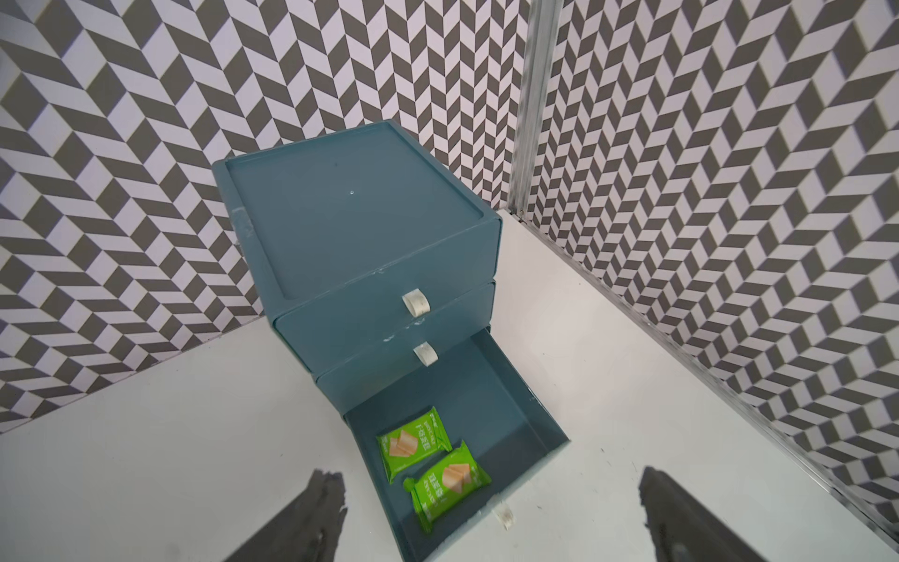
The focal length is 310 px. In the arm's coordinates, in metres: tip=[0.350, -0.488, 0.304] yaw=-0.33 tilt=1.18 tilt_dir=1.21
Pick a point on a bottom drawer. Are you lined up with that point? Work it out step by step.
Bottom drawer: pixel (505, 389)
Going straight down, the gripper lands at: (454, 555)
Error right in the picture ≈ 0.064 m
Error up in the picture ≈ 0.166 m
Picture right, in the arm's axes = (cos(yaw), sin(yaw)) = (cos(-0.33), sin(-0.33)) = (0.946, -0.324)
Picture up, in the arm's axes = (-sin(yaw), cos(yaw)) = (0.324, 0.946)
Move = error right · picture right + error up · picture up = 0.064 · (0.946, -0.324) + 0.166 · (0.324, 0.946) = (0.114, 0.136) m
New position = tip + move = (0.350, -0.488) + (0.114, 0.136) = (0.464, -0.352) m
Length of the move = √(0.114² + 0.136²) = 0.177 m
Lined up (within 0.02 m)? 0.177 ≥ 0.02, so no
